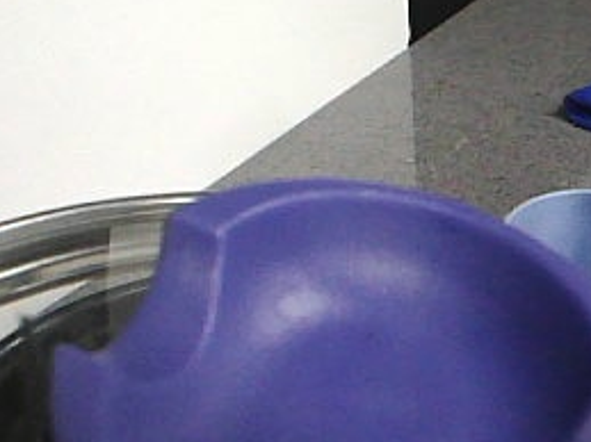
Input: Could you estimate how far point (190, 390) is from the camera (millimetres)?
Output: around 122 millimetres
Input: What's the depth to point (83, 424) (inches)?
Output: around 4.5 inches
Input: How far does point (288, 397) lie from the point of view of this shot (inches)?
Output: around 4.9 inches
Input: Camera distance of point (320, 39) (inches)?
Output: around 33.6 inches
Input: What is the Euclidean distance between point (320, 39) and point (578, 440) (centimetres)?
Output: around 75.3 centimetres
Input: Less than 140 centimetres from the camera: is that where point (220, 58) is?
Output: yes
